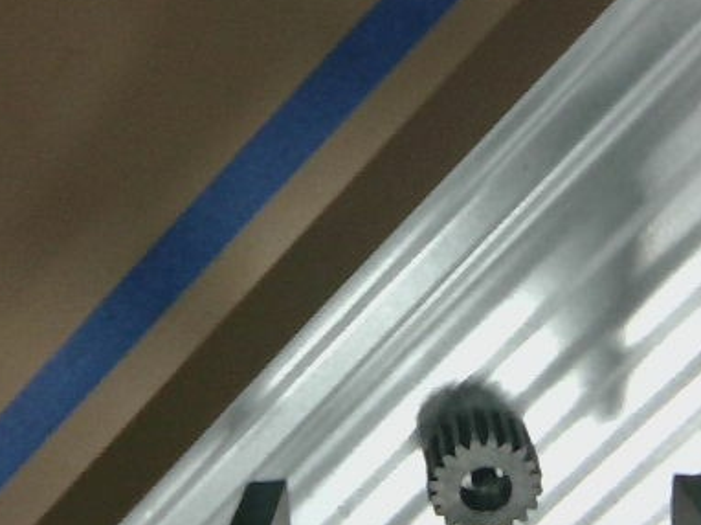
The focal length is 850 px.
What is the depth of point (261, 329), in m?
0.161
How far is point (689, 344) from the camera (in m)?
0.165
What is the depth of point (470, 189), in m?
0.150
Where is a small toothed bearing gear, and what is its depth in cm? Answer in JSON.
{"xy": [478, 446], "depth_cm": 15.4}
